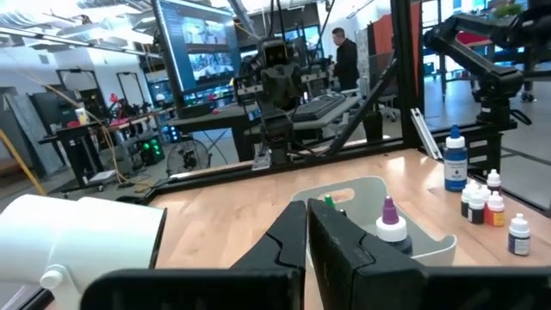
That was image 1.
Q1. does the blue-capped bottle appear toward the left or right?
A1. Right

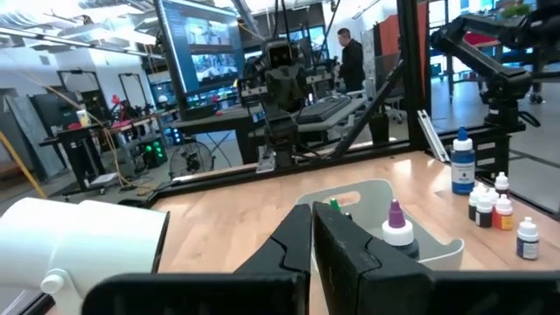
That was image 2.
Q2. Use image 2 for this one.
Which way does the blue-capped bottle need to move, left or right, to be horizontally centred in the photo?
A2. Left

